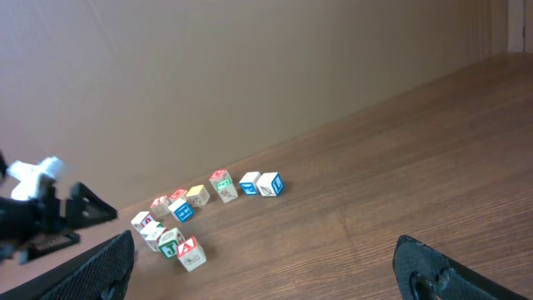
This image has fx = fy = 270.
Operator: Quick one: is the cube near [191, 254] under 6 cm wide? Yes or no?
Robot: yes
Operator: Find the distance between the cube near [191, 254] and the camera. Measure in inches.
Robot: Looks like 14.7 in.
